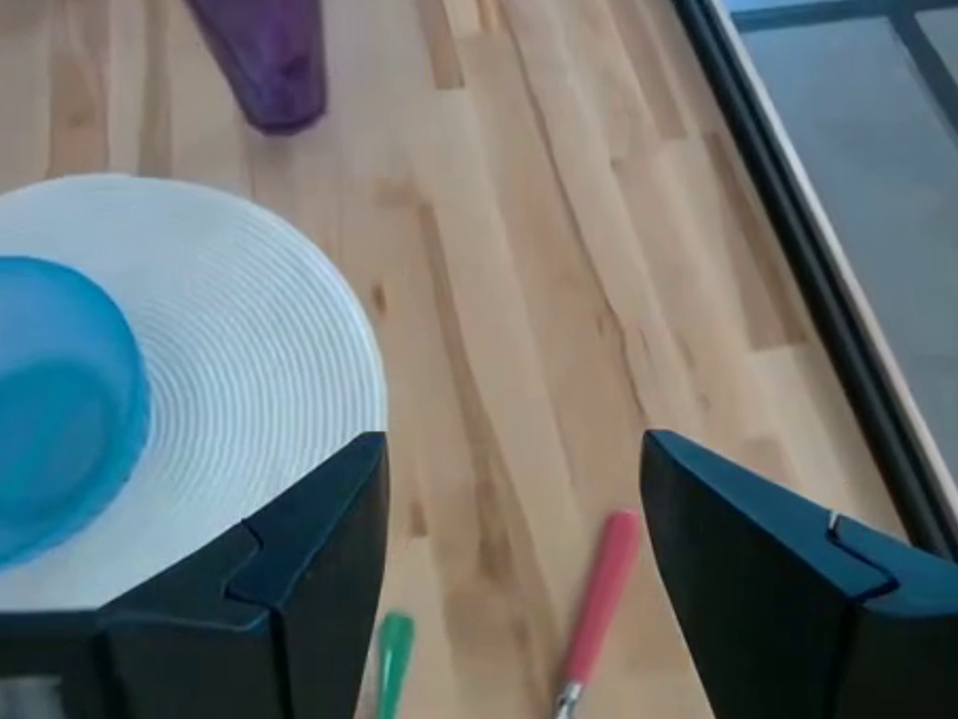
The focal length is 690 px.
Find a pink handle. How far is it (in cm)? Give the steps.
Pixel: (622, 525)
Edges: (578, 682), (629, 509)
Size in pixels = √((629 - 578)² + (682 - 509)²) = 180 px
Physical size ≈ 9.7 cm
Distance from the camera = focal length · physical size / size in pixels = 690 · 9.7 / 180 = 37.2 cm
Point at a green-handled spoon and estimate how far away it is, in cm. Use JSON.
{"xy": [396, 629], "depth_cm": 37.2}
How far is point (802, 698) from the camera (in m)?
0.070
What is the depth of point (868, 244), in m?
1.487
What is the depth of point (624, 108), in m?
0.517
